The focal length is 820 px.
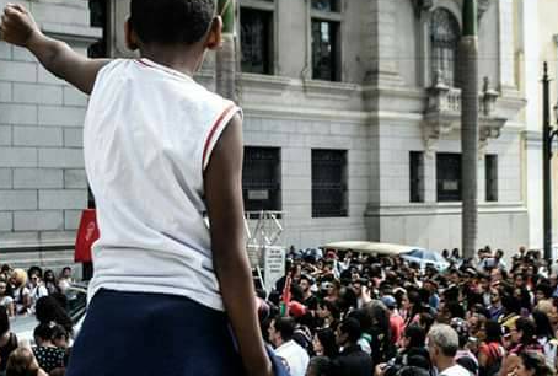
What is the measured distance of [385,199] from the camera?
30.0 meters

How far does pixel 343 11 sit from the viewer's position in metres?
30.3

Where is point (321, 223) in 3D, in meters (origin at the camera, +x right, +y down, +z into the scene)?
(1.48, 1.23, 28.70)

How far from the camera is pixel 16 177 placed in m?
18.9

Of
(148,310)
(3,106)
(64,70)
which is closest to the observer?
(148,310)

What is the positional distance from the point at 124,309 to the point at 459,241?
30.9m

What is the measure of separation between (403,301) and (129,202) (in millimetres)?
10661

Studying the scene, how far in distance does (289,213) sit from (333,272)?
935cm

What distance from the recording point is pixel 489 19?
34.2m

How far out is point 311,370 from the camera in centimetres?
604

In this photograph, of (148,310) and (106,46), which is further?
(106,46)

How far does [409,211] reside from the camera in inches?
1207

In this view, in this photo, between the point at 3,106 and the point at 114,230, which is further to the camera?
the point at 3,106

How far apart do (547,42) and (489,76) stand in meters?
4.88

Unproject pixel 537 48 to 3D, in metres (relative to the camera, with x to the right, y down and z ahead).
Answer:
(11.49, -6.19, 36.68)

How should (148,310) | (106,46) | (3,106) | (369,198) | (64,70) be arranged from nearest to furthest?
(148,310) → (64,70) → (3,106) → (106,46) → (369,198)

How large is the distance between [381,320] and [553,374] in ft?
8.12

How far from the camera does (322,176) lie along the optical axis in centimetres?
2942

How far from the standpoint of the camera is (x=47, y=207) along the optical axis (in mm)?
19259

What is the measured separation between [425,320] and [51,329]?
4569 mm

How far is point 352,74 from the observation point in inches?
1199

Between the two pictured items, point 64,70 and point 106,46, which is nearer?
point 64,70

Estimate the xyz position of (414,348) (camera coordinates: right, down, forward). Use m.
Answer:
(1.21, 1.43, 7.33)
